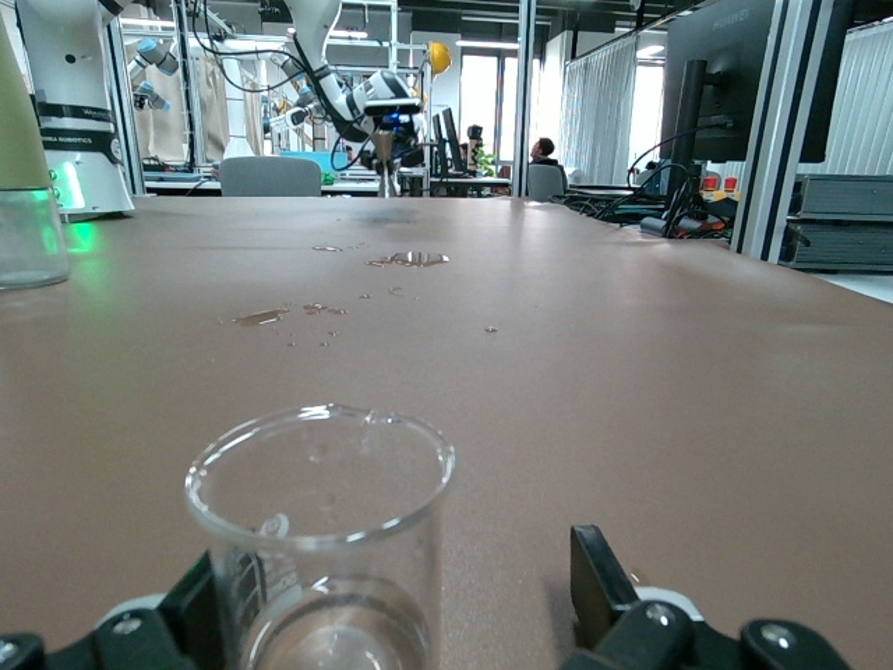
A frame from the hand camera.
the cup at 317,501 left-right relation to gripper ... Left
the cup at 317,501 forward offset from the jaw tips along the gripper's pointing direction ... 2.2 centimeters
